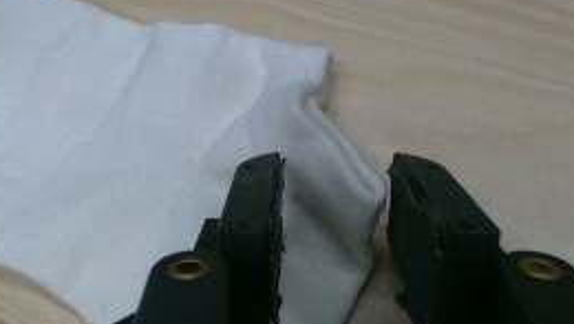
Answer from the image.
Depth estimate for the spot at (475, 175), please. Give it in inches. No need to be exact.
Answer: 5 inches.
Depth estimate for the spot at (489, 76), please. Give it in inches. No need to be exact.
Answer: 5 inches.
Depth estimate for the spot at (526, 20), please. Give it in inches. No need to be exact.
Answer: 5 inches.
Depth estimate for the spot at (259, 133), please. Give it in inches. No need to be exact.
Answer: 4 inches.
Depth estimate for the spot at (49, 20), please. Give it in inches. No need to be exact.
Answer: 6 inches.
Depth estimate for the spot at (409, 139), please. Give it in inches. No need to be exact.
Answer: 5 inches.
